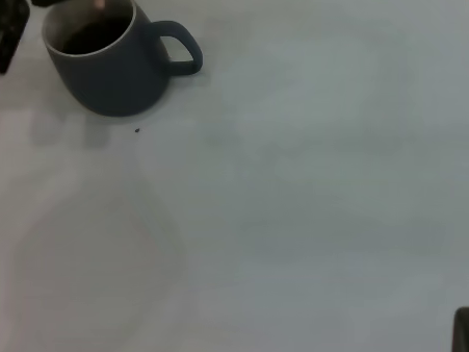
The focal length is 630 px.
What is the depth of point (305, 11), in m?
0.65
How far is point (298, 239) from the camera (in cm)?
52.6
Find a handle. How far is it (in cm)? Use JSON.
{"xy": [165, 27], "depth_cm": 58.6}
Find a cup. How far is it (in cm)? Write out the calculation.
Location: (116, 79)
Edges: (65, 83), (150, 21)
Size in the image = sqrt((150 - 65)^2 + (83 - 21)^2) = 105 px
True size: about 9.1 cm
Distance = focal length * true size / size in the image = 630 * 9.1 / 105 = 54.6 cm
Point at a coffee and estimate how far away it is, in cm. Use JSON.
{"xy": [96, 36], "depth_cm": 58.7}
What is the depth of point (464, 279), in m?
0.50
